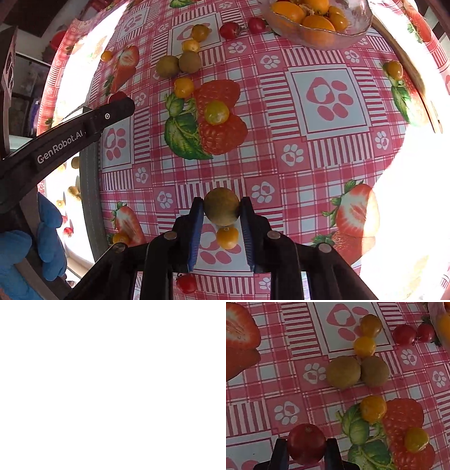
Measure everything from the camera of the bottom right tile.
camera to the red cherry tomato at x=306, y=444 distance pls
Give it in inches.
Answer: 4 in
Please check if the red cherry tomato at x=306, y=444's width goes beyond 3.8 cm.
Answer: No
